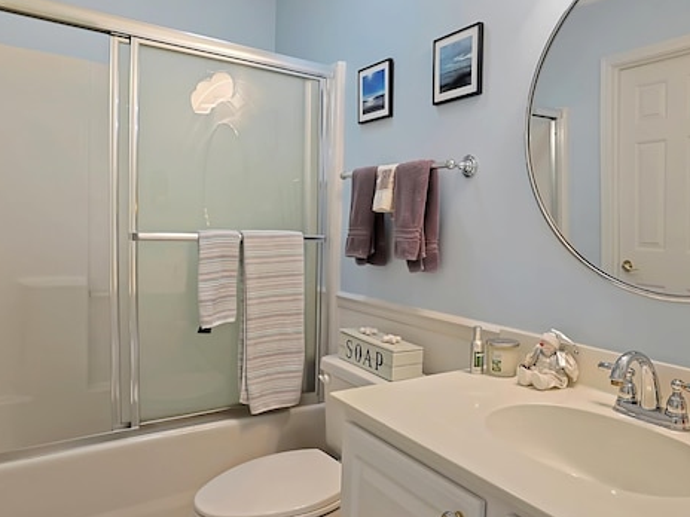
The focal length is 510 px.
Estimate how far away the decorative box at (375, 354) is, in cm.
161.3
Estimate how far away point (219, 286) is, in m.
1.825
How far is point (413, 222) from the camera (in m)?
1.609
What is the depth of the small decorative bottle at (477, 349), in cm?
136.5
